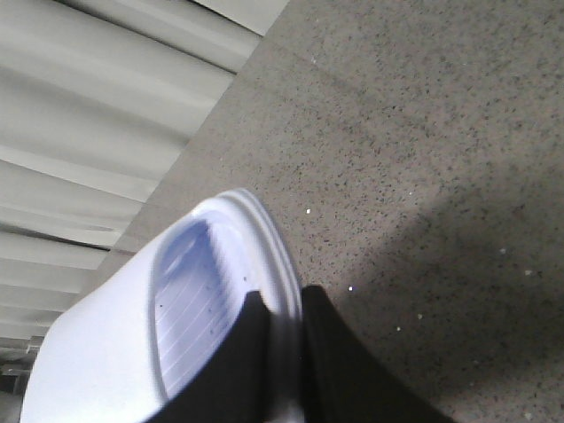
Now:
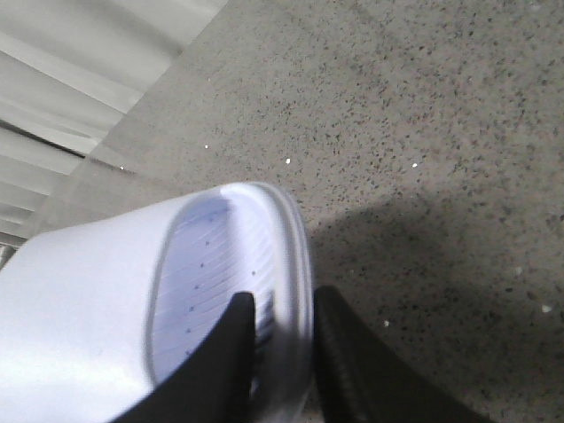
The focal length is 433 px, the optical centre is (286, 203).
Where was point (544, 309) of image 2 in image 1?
[526, 273]
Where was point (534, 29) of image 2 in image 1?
[470, 82]
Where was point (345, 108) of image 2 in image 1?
[346, 161]
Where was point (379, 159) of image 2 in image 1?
[382, 194]
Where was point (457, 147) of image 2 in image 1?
[438, 174]
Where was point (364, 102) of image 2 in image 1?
[360, 154]
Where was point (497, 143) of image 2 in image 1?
[466, 165]
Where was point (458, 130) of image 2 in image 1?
[436, 162]
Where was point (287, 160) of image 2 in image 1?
[308, 211]
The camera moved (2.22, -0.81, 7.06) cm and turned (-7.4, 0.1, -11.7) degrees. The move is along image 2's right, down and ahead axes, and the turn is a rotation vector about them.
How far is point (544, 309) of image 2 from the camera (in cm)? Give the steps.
Same point in image 1: (526, 273)
Lens distortion: small
Corrected for the turn = (526, 273) rotated by (7.4, -0.1, 11.7) degrees = (507, 263)
Shift in y = 263 - 309 = -46 px
Pixels from centre = 263 - 203 = 60 px
Depth = (focal length * move down - pixels from centre * move ahead) / shift = (433 * (-0.81) - 60 * 7.06) / (-46) = (-350.73 - 423.6) / (-46) = -774.33 / (-46) = 16.8 cm
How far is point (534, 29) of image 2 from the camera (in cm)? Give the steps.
Same point in image 1: (470, 82)
Lens distortion: small
Corrected for the turn = (470, 82) rotated by (7.4, -0.1, 11.7) degrees = (504, 62)
Shift in y = 62 - 29 = 33 px
Pixels from centre = 62 - 203 = -141 px
Depth = (focal length * move down - pixels from centre * move ahead) / shift = (433 * (-0.81) - (-141) * 7.06) / 33 = (-350.73 - (-995.46)) / 33 = 644.73 / 33 = 19.5 cm
